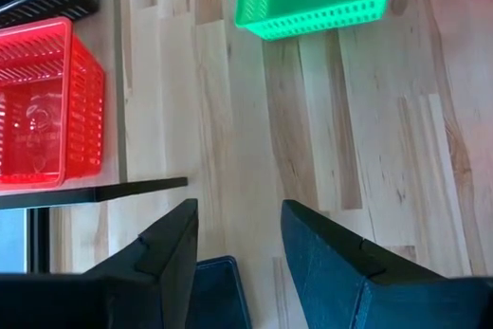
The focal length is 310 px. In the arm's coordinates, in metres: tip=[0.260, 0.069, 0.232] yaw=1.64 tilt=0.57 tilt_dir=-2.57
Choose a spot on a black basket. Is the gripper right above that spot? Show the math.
Black basket: pixel (9, 7)
Where the gripper would land: (292, 208)
Offset right in the image ≈ -0.204 m
Offset up in the image ≈ 0.164 m
Image right, in the arm's axes = (cos(yaw), sin(yaw)) = (cos(1.64), sin(1.64)) = (-0.069, 0.998)
Image up, in the arm's axes = (-sin(yaw), cos(yaw)) = (-0.998, -0.069)
Move = offset right × image right + offset up × image up = -0.204 × (-0.069, 0.998) + 0.164 × (-0.998, -0.069) = (-0.150, -0.215) m
New position = tip + move = (0.260, 0.069) + (-0.150, -0.215) = (0.110, -0.146) m
Distance to move = √((-0.150)² + (-0.215)²) = 0.262 m
Lined up (within 0.02 m)? 0.262 ≥ 0.02, so no
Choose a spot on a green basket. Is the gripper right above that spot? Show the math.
Green basket: pixel (266, 6)
Where the gripper would land: (292, 208)
Offset right in the image ≈ -0.019 m
Offset up in the image ≈ 0.243 m
Image right, in the arm's axes = (cos(yaw), sin(yaw)) = (cos(1.64), sin(1.64)) = (-0.069, 0.998)
Image up, in the arm's axes = (-sin(yaw), cos(yaw)) = (-0.998, -0.069)
Move = offset right × image right + offset up × image up = -0.019 × (-0.069, 0.998) + 0.243 × (-0.998, -0.069) = (-0.241, -0.036) m
New position = tip + move = (0.260, 0.069) + (-0.241, -0.036) = (0.019, 0.033) m
Distance to move = √((-0.241)² + (-0.036)²) = 0.244 m
Lined up (within 0.02 m)? 0.244 ≥ 0.02, so no
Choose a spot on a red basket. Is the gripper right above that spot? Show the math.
Red basket: pixel (8, 92)
Where the gripper would land: (292, 208)
Offset right in the image ≈ -0.241 m
Offset up in the image ≈ 0.107 m
Image right, in the arm's axes = (cos(yaw), sin(yaw)) = (cos(1.64), sin(1.64)) = (-0.069, 0.998)
Image up, in the arm's axes = (-sin(yaw), cos(yaw)) = (-0.998, -0.069)
Move = offset right × image right + offset up × image up = -0.241 × (-0.069, 0.998) + 0.107 × (-0.998, -0.069) = (-0.090, -0.248) m
New position = tip + move = (0.260, 0.069) + (-0.090, -0.248) = (0.170, -0.179) m
Distance to move = √((-0.090)² + (-0.248)²) = 0.264 m
Lined up (within 0.02 m)? 0.264 ≥ 0.02, so no
